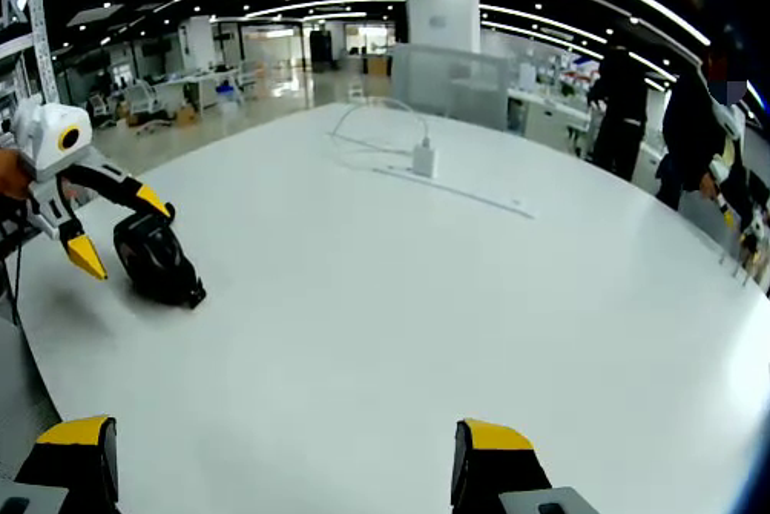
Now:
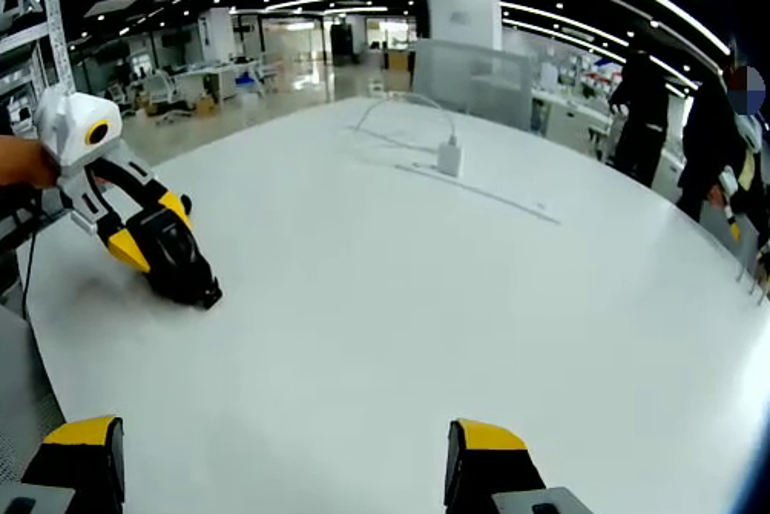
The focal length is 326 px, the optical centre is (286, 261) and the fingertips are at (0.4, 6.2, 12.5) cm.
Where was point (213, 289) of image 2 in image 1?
[198, 290]
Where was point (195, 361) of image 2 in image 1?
[183, 360]
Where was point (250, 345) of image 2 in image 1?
[236, 344]
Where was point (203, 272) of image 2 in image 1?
[188, 274]
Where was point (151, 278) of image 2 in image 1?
[135, 282]
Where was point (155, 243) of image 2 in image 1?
[143, 247]
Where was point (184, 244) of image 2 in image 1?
[170, 248]
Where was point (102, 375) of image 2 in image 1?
[95, 377]
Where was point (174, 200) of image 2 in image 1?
[159, 207]
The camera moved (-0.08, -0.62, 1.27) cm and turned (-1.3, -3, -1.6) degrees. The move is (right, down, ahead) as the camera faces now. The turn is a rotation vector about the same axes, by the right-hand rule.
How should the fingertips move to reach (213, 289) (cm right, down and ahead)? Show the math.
Match in image 1: (198, 290)
Lens distortion: small
Corrected for the turn = (198, 290) rotated by (1.3, 3, 1.6) degrees = (216, 280)
Shift in y = 280 - 289 = -9 px, too small to triangulate
Depth by eye: about 29.3 cm
Right of the camera: about -6.7 cm
Down from the camera: about 2.7 cm
Offset = (right, down, depth) - fingertips = (-6.7, 2.7, 29.3) - (0.4, 6.2, 12.5) = (-7.1, -3.5, 16.8) cm
Would the fingertips close on that exact spot? no
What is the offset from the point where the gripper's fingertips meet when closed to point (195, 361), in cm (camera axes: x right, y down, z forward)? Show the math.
Match in image 1: (183, 360)
Lens distortion: small
Corrected for the turn = (183, 360) rotated by (1.3, 3, 1.6) degrees = (200, 348)
Shift in y = 348 - 361 = -13 px
Pixels from centre = 348 - 261 = 87 px
Depth = (focal length * move down - pixels from centre * move ahead) / shift = (326 * (-0.62) - 87 * 1.27) / (-13) = (-202.12 - 110.49) / (-13) = -312.61 / (-13) = 24.0 cm
Right of the camera: about -7.2 cm
Down from the camera: about 7.9 cm
Offset = (right, down, depth) - fingertips = (-7.2, 7.9, 24.0) - (0.4, 6.2, 12.5) = (-7.6, 1.7, 11.5) cm
Would the fingertips close on that exact spot? no
